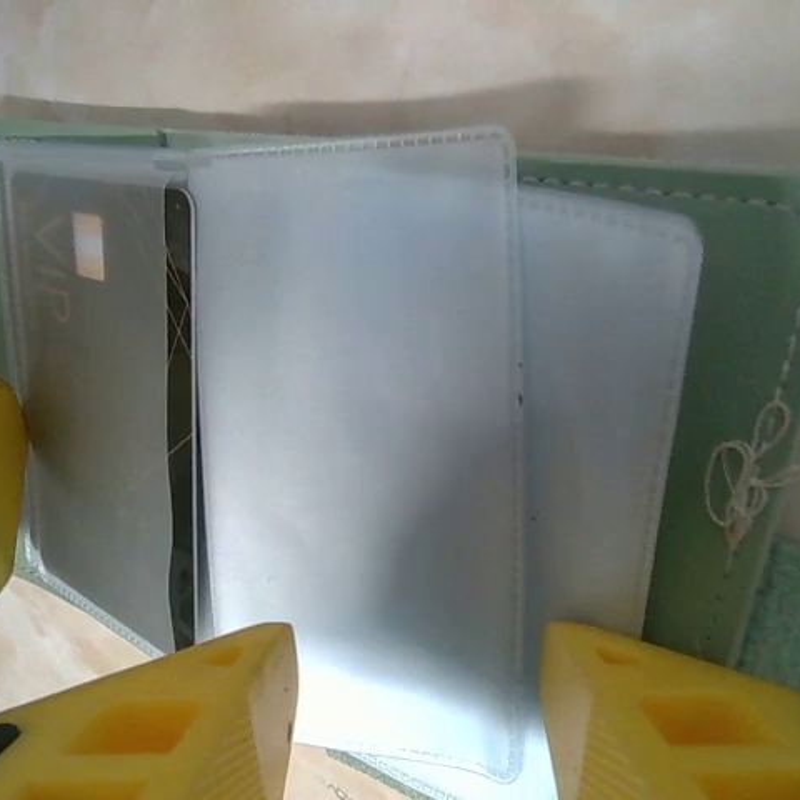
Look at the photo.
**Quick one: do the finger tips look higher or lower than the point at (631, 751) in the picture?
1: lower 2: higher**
2

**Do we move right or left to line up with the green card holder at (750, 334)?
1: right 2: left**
1

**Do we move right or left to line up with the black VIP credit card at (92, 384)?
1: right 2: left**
2

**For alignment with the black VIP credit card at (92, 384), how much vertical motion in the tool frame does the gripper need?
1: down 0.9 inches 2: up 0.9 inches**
2

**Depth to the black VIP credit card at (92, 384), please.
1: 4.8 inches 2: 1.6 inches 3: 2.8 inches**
1

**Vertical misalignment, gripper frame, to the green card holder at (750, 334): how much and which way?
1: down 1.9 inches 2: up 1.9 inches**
2

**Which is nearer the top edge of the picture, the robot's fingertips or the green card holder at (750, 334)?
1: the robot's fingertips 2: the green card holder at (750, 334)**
2

